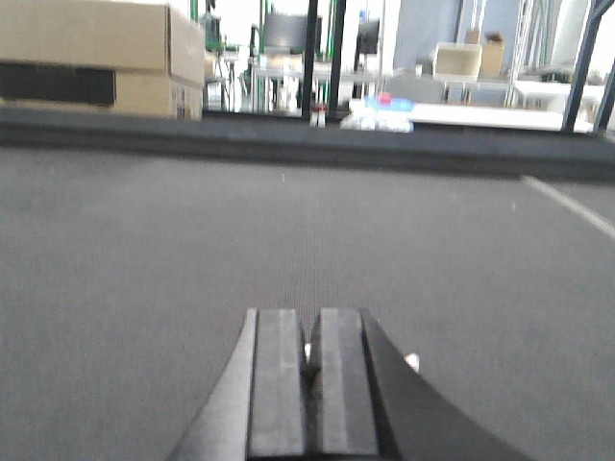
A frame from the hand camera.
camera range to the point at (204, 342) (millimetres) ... 390
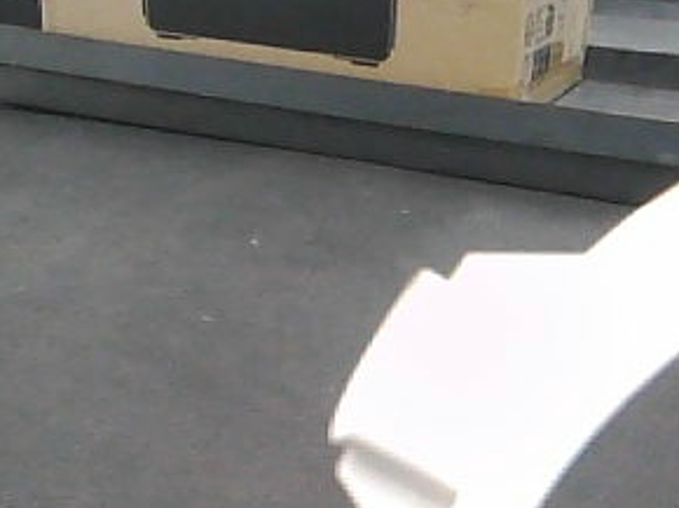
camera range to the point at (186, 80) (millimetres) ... 1047
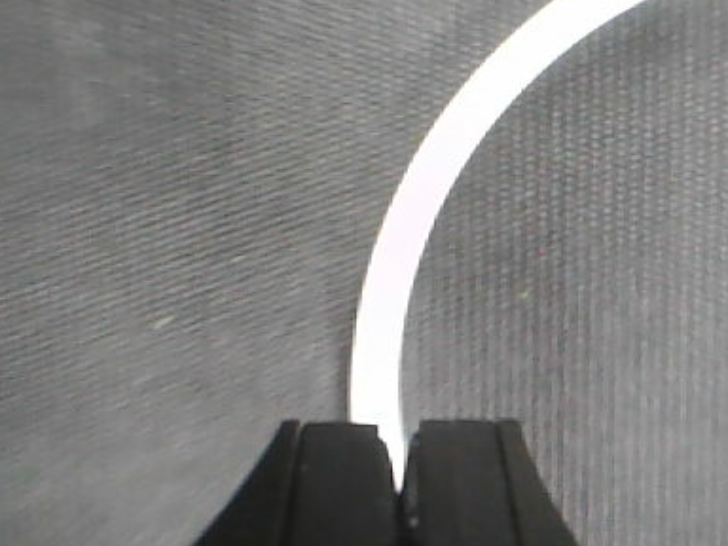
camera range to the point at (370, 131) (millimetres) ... 166
